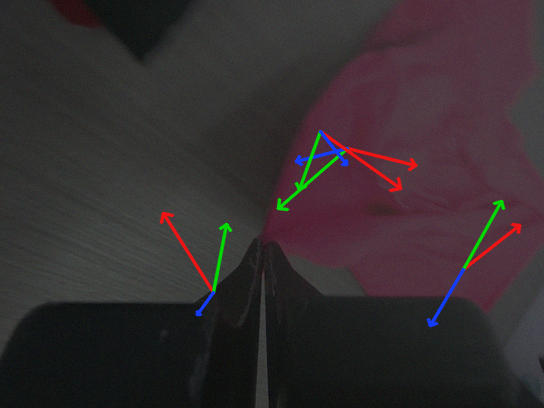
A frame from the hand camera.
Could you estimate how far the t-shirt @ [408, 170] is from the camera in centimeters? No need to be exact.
32
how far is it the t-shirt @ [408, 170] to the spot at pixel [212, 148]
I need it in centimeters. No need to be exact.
20
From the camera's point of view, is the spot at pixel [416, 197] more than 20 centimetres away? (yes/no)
Yes
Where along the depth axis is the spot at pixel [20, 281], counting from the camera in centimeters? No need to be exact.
20
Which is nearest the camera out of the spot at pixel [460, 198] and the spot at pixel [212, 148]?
spot at pixel [212, 148]
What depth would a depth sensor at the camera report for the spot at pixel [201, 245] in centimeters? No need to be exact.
25
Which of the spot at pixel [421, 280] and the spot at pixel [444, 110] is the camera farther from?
spot at pixel [421, 280]
